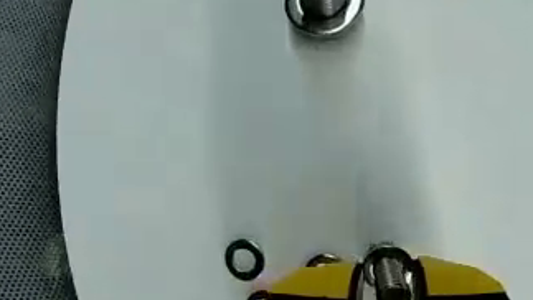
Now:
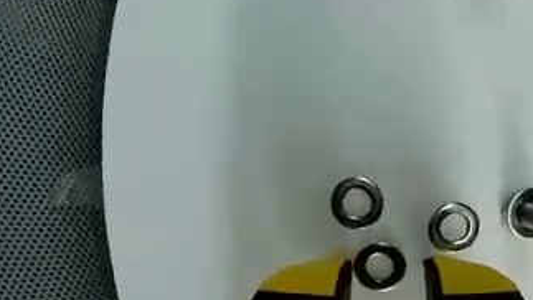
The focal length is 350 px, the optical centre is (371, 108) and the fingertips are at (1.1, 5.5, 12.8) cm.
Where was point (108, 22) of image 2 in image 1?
[54, 98]
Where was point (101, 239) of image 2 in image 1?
[72, 297]
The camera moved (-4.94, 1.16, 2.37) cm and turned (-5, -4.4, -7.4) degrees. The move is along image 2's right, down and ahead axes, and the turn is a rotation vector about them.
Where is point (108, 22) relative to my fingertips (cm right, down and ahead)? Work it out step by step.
Match in image 1: (54, 98)
Lens distortion: too large to triangulate
Estimated depth ≈ 16.5 cm
Right of the camera ≈ -16.2 cm
Down from the camera ≈ -5.3 cm
From the fingertips = (right, down, depth) - fingertips = (-16.2, -5.3, 16.5) - (1.1, 5.5, 12.8) = (-17.3, -10.8, 3.7) cm
Would closing now pinch that exact spot? no
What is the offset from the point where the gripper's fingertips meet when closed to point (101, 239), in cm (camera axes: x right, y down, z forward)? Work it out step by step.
Match in image 1: (72, 297)
Lens distortion: too large to triangulate
Estimated depth ≈ 13.8 cm
Right of the camera ≈ -14.7 cm
Down from the camera ≈ 7.2 cm
From the fingertips = (right, down, depth) - fingertips = (-14.7, 7.2, 13.8) - (1.1, 5.5, 12.8) = (-15.8, 1.7, 1.0) cm
Would closing now pinch that exact spot? no
